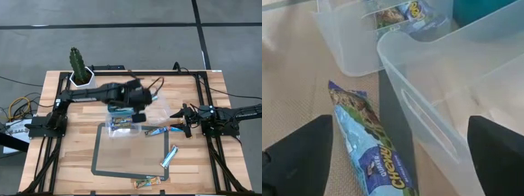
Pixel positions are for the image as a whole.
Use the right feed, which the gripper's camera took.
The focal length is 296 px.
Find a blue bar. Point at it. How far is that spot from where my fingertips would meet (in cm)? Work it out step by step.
Where the fingertips would meet: pixel (401, 125), depth ≈ 10.9 cm
Blue bar: pixel (377, 160), depth ≈ 19.2 cm
Forward = object depth - fingertip depth = 19.2 - 10.9 = 8.3 cm
Right of the fingertips ≈ -0.8 cm
Down from the fingertips ≈ 3.7 cm
Total distance = √(forward² + right² + down²) = √(8.3² + (-0.8)² + 3.7²) = 9.1 cm
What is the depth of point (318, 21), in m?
0.26
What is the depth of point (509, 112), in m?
0.23
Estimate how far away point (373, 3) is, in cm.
25.1
